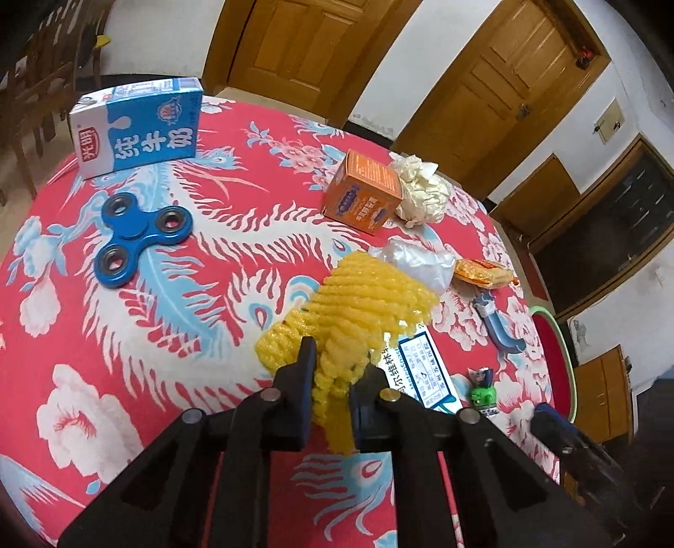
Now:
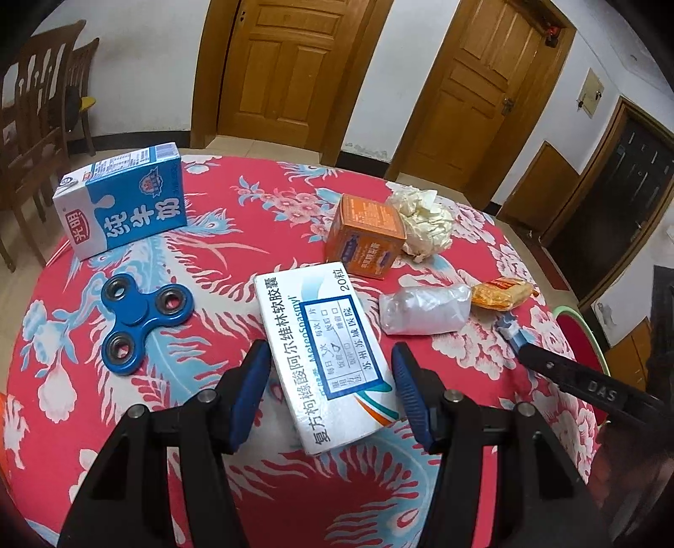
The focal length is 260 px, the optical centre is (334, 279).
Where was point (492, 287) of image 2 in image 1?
[475, 264]
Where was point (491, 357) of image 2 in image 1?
[465, 329]
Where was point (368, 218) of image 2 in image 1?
[370, 174]
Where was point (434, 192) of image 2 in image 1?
[435, 166]
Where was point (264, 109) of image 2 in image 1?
[279, 68]
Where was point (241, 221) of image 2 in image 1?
[247, 161]
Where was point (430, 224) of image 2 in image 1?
[426, 194]
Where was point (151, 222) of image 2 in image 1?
[161, 148]
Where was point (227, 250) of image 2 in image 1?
[230, 184]
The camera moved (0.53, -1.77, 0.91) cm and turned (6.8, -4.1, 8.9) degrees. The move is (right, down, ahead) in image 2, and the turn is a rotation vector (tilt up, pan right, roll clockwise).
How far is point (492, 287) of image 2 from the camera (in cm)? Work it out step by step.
Same point in image 1: (475, 264)
Lens distortion: too large to triangulate
Depth ≈ 20.4 cm
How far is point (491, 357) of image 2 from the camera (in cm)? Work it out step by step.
Same point in image 1: (465, 329)
Lens distortion: too large to triangulate
Depth ≈ 18.4 cm
